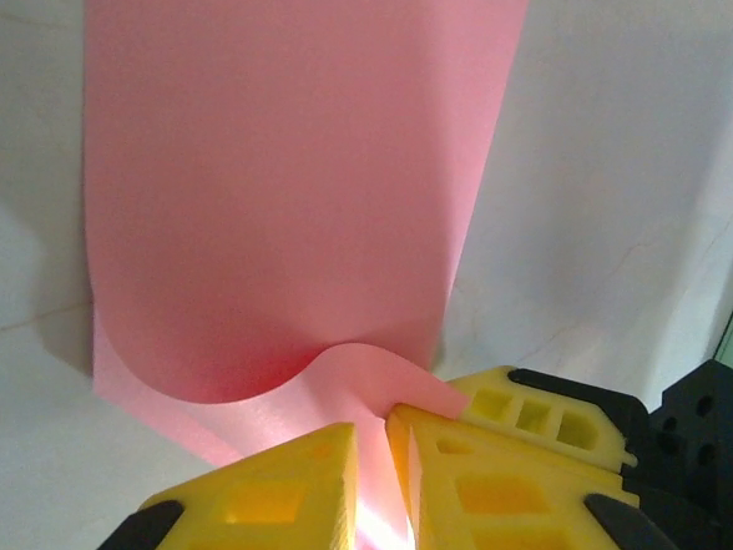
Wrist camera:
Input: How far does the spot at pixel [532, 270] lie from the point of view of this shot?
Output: 176 mm
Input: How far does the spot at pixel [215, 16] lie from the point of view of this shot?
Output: 82 mm
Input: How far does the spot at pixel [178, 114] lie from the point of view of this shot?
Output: 85 mm
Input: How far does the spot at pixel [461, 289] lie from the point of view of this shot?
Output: 154 mm
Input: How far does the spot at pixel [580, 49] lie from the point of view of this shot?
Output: 147 mm
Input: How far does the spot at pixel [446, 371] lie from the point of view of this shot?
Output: 165 mm
